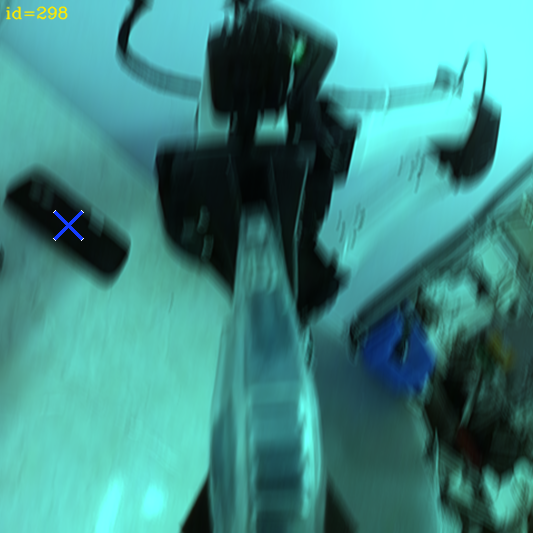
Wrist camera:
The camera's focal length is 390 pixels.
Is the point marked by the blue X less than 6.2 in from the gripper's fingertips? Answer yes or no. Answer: No
